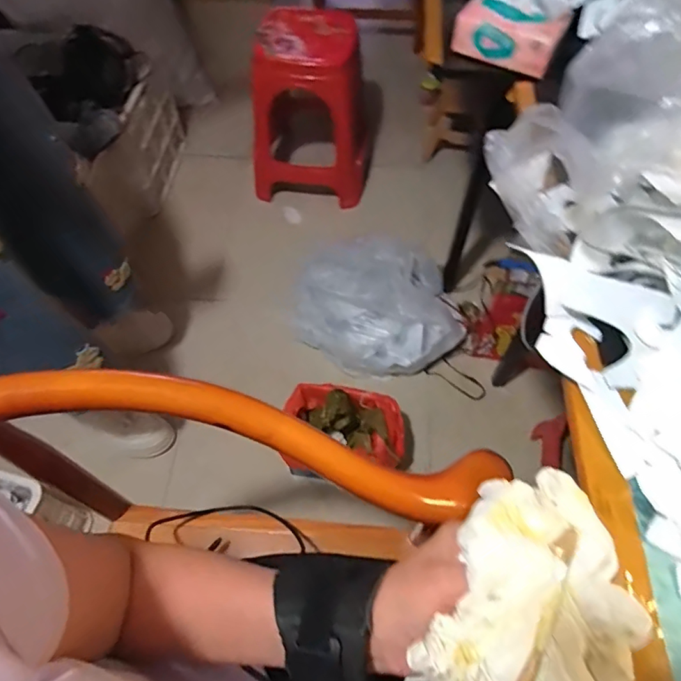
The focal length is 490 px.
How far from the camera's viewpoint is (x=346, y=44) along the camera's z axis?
124.9 centimetres

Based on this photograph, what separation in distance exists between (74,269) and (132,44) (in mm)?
972

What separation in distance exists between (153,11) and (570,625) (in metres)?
1.821

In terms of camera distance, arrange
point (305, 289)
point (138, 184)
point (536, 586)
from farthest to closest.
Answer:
point (138, 184), point (305, 289), point (536, 586)

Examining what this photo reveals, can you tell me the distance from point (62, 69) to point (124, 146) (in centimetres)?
33.6

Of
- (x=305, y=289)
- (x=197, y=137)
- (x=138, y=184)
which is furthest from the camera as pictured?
(x=197, y=137)

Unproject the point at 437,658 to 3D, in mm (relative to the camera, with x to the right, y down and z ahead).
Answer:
(50, 166, 251)

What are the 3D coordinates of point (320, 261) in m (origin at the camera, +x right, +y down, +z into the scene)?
(-0.050, -0.196, 1.243)

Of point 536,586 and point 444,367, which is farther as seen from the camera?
point 444,367

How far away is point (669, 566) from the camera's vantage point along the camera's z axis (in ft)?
1.151

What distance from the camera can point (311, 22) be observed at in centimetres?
127.2

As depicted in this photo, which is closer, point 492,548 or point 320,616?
point 492,548

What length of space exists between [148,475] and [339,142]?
998 mm

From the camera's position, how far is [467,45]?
675 millimetres

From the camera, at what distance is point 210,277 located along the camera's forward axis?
60.30 inches

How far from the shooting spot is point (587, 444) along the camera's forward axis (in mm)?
412

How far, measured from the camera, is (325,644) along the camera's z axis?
0.288 meters

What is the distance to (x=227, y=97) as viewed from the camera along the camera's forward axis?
1770 mm

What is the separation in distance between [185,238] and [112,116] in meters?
0.430

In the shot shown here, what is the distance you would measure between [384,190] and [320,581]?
152.8 centimetres

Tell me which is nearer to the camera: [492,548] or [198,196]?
[492,548]

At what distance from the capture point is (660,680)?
1.047ft

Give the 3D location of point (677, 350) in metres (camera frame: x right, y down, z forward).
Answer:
(0.277, 0.009, 0.398)
